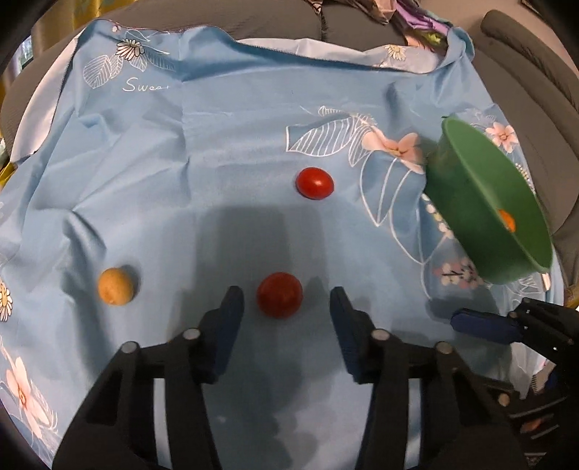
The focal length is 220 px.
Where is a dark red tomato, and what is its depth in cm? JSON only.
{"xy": [280, 294], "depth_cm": 12.0}
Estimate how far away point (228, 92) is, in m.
0.260
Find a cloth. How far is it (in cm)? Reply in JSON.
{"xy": [163, 159], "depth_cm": 14.1}
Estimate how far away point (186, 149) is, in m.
0.154
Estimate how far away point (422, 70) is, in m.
0.367
